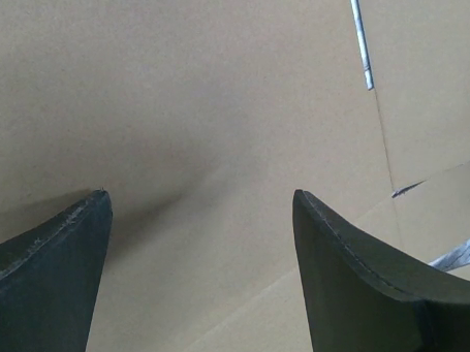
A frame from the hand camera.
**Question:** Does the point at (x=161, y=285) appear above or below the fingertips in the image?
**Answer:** below

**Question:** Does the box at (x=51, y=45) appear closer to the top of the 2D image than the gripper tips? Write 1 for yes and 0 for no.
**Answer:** 1

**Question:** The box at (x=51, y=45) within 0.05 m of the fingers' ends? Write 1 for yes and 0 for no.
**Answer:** 0

